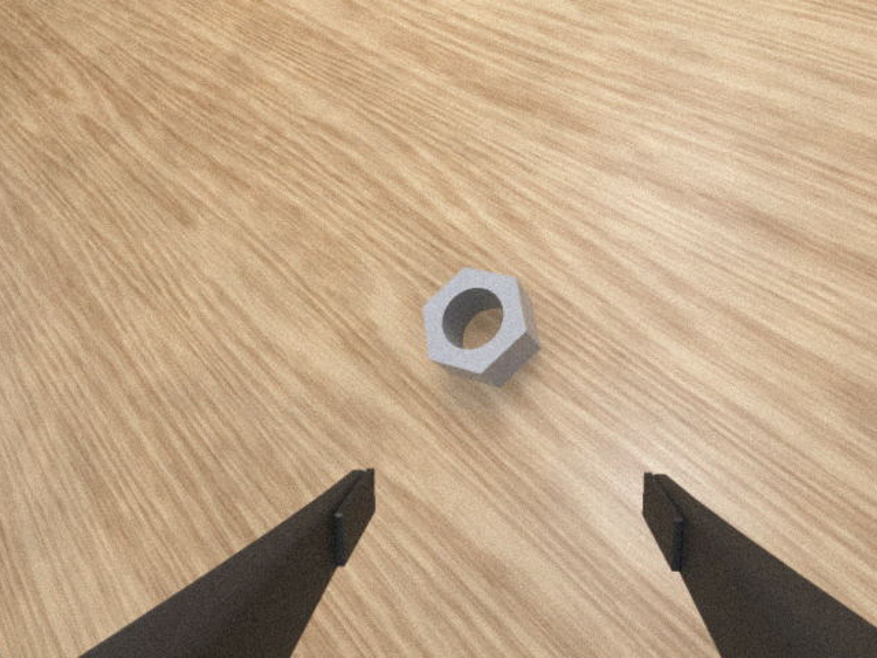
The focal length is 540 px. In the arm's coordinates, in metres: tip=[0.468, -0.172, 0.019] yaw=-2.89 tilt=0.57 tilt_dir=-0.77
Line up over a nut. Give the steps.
Nut: pixel (462, 309)
Where the gripper would land: (569, 506)
Offset right in the image ≈ -0.039 m
Offset up in the image ≈ 0.074 m
Image right, in the arm's axes = (cos(yaw), sin(yaw)) = (cos(-2.89), sin(-2.89)) = (-0.969, -0.249)
Image up, in the arm's axes = (-sin(yaw), cos(yaw)) = (0.249, -0.969)
Move = offset right × image right + offset up × image up = -0.039 × (-0.969, -0.249) + 0.074 × (0.249, -0.969) = (0.056, -0.062) m
Goal = tip + move = (0.468, -0.172) + (0.056, -0.062) = (0.524, -0.234) m
Length of the move = √(0.056² + (-0.062)²) = 0.084 m
Lined up before moving (within 0.02 m)? 0.084 ≥ 0.02, so no
